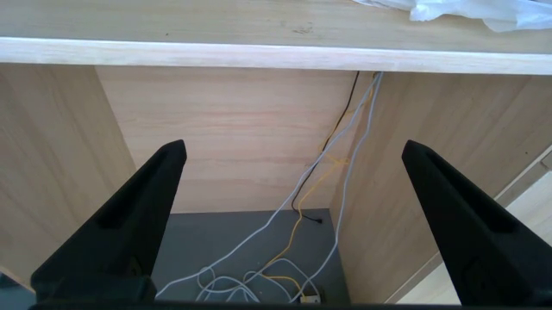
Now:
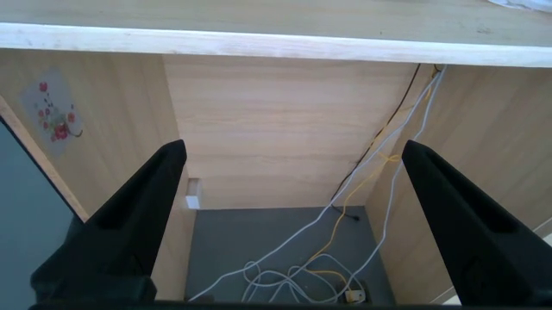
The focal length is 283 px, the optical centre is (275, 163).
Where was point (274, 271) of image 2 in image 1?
[229, 277]
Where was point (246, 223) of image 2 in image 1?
[205, 226]
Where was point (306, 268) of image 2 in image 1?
[262, 273]
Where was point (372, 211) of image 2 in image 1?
[333, 213]
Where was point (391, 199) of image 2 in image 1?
[347, 202]
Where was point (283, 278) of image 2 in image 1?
[237, 284]
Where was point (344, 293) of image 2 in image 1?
[298, 299]
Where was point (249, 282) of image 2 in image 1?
[202, 289]
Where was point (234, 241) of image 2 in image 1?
[191, 245]
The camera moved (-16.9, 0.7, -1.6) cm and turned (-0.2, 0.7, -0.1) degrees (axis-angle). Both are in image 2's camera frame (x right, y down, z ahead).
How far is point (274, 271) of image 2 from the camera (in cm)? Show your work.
In image 1: (229, 277)
Lens distortion: small
Without the rotation = (229, 277) rotated by (0.2, -0.7, 0.1) degrees = (225, 276)
Shift in x = 225 - 274 = -49 px
Pixels from centre = 225 - 275 = -50 px
Depth = (focal length * move right - pixels from centre * move ahead) / shift = (283 * (-16.9) - (-50) * (-1.6)) / (-49) = (-4782.7 - 80) / (-49) = -4862.7 / (-49) = 99.2 cm
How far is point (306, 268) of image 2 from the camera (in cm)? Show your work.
In image 1: (262, 273)
Lens distortion: small
Without the rotation = (262, 273) rotated by (0.2, -0.7, 0.1) degrees = (258, 272)
Shift in x = 258 - 306 = -48 px
Pixels from centre = 258 - 275 = -17 px
Depth = (focal length * move right - pixels from centre * move ahead) / shift = (283 * (-16.9) - (-17) * (-1.6)) / (-48) = (-4782.7 - 27.2) / (-48) = -4809.9 / (-48) = 100.2 cm
